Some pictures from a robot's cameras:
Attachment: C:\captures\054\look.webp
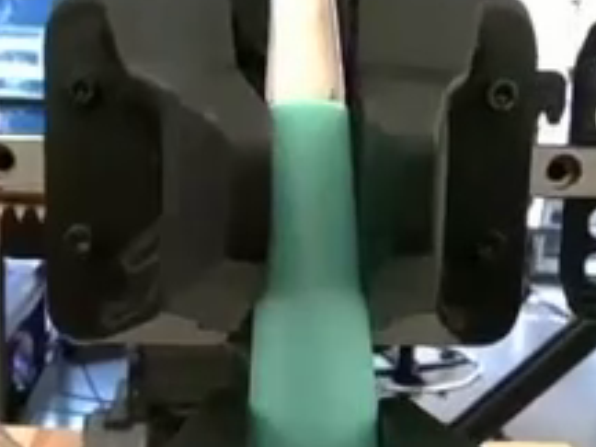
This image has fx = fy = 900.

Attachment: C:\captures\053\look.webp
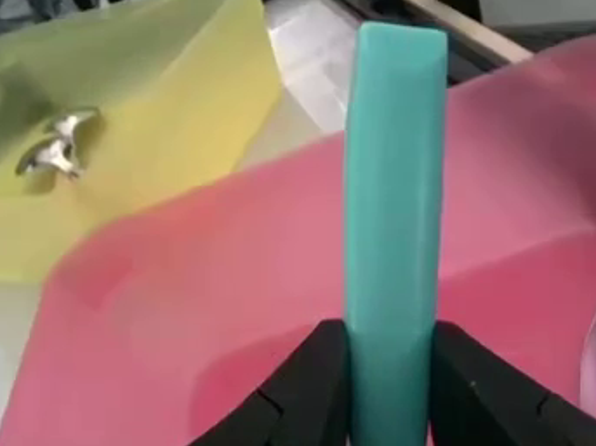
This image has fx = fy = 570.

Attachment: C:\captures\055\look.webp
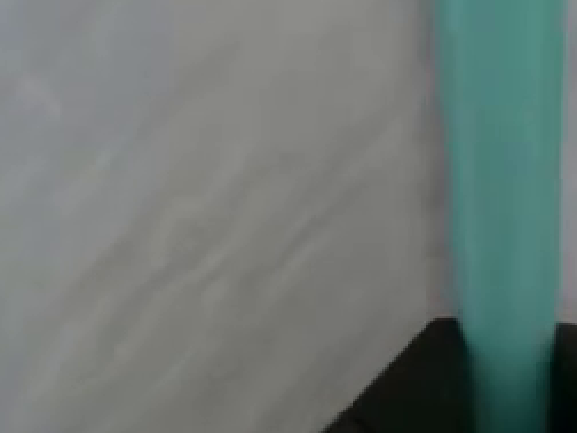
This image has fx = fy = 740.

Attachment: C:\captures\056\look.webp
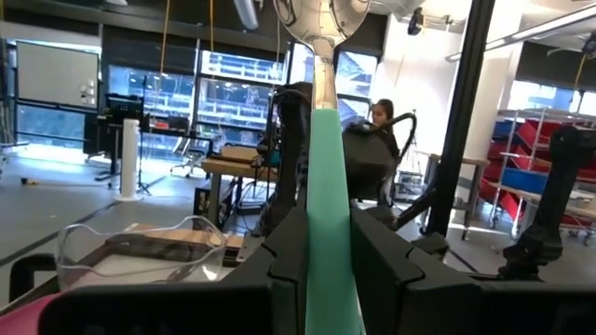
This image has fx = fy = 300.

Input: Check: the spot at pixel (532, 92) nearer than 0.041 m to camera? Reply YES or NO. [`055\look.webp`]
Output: NO.
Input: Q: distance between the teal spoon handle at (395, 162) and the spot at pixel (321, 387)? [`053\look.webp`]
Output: About 0.039 m.
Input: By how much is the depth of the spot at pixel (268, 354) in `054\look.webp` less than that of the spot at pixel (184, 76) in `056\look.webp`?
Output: 4.117 m.
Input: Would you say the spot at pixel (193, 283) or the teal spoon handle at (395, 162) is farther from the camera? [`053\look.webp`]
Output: The spot at pixel (193, 283).
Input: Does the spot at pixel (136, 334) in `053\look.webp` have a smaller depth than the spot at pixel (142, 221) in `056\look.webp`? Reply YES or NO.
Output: YES.
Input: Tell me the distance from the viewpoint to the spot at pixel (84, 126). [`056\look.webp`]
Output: About 4.056 m.
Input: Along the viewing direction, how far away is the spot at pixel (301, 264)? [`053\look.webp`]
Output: About 0.205 m.
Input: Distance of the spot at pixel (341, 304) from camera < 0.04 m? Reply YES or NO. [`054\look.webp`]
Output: NO.
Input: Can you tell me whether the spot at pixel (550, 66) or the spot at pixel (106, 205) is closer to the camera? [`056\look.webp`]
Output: The spot at pixel (106, 205).
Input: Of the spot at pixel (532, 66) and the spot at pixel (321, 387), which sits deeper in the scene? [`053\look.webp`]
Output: The spot at pixel (532, 66).
